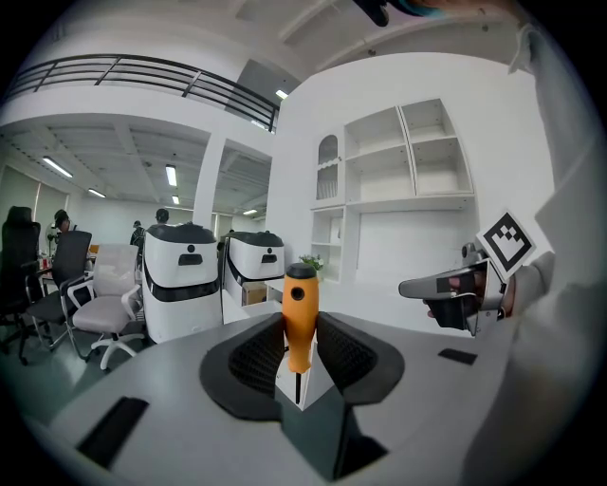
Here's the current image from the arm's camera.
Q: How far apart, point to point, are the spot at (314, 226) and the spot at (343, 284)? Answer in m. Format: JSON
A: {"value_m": 0.467}
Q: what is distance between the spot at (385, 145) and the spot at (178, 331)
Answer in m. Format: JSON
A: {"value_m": 1.982}
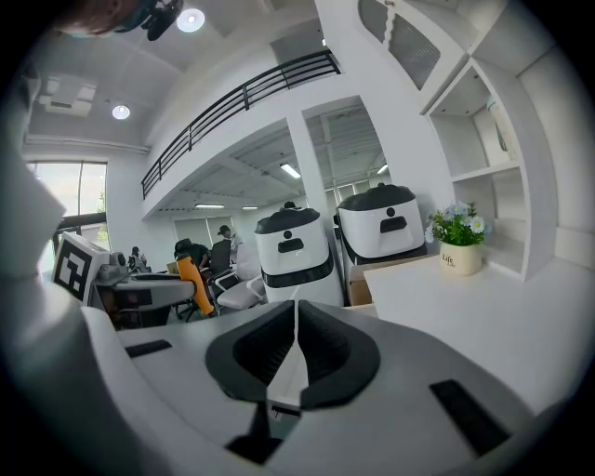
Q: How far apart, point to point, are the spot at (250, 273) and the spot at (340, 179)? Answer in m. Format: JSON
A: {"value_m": 4.920}
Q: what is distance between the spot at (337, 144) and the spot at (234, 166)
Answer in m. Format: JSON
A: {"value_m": 2.425}
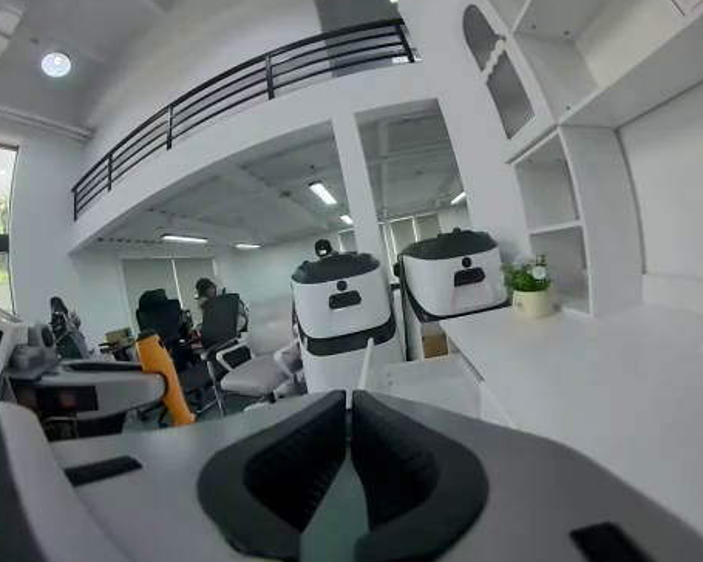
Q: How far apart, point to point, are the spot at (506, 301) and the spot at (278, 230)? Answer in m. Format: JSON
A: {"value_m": 4.936}
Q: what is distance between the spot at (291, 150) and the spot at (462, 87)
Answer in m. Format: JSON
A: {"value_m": 2.137}
